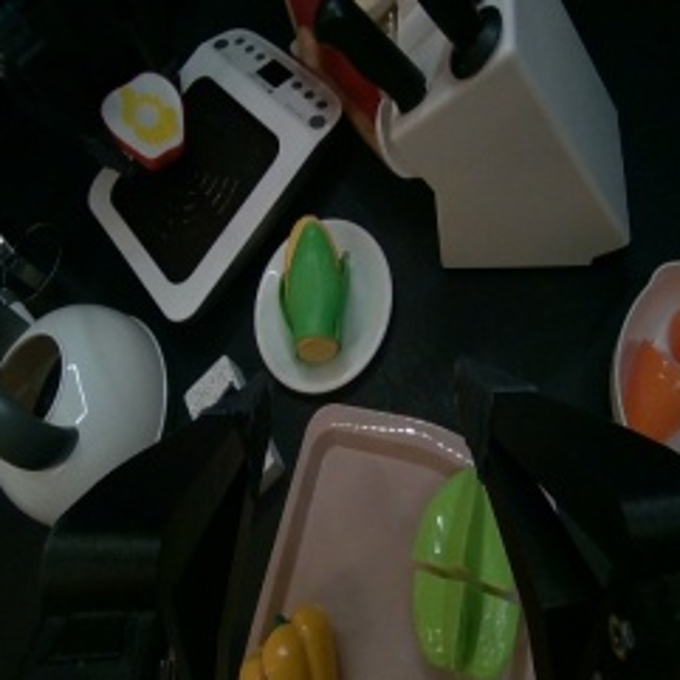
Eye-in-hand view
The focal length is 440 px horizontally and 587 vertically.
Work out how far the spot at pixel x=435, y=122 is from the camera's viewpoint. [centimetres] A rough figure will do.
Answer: Maybe 22 centimetres.
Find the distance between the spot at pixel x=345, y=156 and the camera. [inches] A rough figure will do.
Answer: I'd estimate 14 inches.
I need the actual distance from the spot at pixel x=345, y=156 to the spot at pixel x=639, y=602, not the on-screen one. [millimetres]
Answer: Just about 336 millimetres.
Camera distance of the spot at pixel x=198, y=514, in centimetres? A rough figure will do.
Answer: Roughly 6 centimetres.
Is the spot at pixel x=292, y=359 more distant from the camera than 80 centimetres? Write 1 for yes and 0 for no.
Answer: 0
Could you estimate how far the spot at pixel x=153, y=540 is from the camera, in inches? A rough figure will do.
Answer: That's 2 inches.
